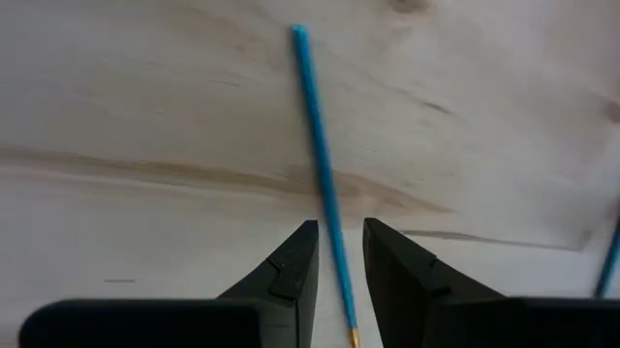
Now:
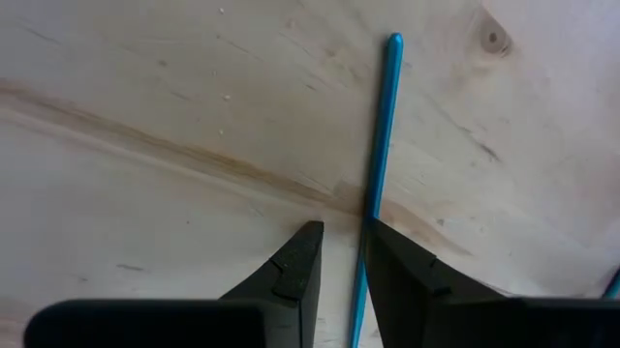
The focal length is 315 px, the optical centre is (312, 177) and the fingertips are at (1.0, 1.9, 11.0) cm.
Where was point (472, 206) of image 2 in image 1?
[436, 163]
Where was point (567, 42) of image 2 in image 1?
out of view
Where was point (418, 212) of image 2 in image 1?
[381, 179]
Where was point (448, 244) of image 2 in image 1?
[424, 205]
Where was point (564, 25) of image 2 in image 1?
out of view
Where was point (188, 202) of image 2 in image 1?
[152, 210]
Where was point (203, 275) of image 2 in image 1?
[188, 271]
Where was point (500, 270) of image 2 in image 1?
[488, 221]
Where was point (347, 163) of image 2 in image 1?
[291, 148]
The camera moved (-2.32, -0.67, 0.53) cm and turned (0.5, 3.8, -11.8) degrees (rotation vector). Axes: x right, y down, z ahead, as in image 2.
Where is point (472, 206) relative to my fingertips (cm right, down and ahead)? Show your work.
Match in image 1: (436, 163)
Lens distortion: small
Corrected for the turn = (436, 163) rotated by (-0.5, -3.8, 11.8) degrees = (413, 189)
Shift in x = 413 - 472 = -59 px
Pixels from centre = 413 - 312 = 101 px
Depth = (focal length * move right - pixels from centre * move ahead) / shift = (315 * (-2.32) - 101 * 0.53) / (-59) = (-730.8 - 53.53) / (-59) = -784.33 / (-59) = 13.3 cm
Right of the camera = (x - centre x) * depth / focal length = (472 - 312) * 13.3 / 315 = 6.8 cm
Down from the camera = (y - centre y) * depth / focal length = (206 - 177) * 13.3 / 315 = 1.2 cm
From the fingertips = (right, down, depth) - fingertips = (6.8, 1.2, 13.3) - (1.0, 1.9, 11.0) = (5.8, -0.7, 2.3) cm
Between the fingers? no
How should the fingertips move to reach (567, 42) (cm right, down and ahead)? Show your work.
Match in image 1: out of view, so can't triangulate
Estimated depth ≈ 10.5 cm
Right of the camera = (x - centre x) * depth / focal length = (567 - 312) * 10.5 / 315 = 8.5 cm
Down from the camera = (y - centre y) * depth / focal length = (42 - 177) * 10.5 / 315 = -4.5 cm
From the fingertips = (right, down, depth) - fingertips = (8.5, -4.5, 10.5) - (1.0, 1.9, 11.0) = (7.5, -6.4, -0.5) cm
Between the fingers? no
